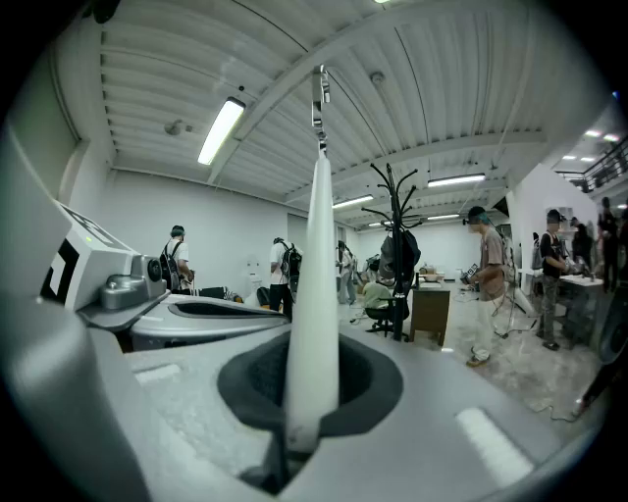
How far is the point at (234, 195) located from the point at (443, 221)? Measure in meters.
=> approximately 6.375 meters
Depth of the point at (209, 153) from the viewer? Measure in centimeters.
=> approximately 142.9 centimeters
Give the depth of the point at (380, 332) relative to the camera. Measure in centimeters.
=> approximately 202.9 centimeters
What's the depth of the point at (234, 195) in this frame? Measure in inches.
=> approximately 118.4 inches
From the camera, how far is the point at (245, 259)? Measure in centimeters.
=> approximately 311.9 centimeters
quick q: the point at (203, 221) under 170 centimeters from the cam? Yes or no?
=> no
